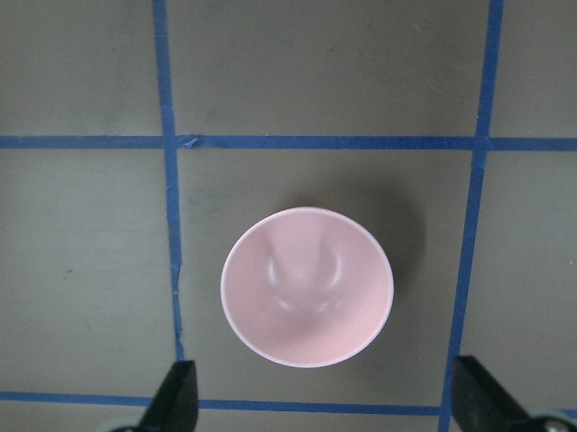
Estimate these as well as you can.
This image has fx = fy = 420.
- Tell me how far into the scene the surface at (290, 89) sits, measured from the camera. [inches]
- Approximately 12 in.
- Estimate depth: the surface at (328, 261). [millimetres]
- 333 mm.
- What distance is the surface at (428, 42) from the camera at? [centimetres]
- The camera is 29 cm from the surface at (428, 42).
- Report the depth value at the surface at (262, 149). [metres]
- About 0.32 m.
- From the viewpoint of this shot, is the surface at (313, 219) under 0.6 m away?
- Yes
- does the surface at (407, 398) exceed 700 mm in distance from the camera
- No
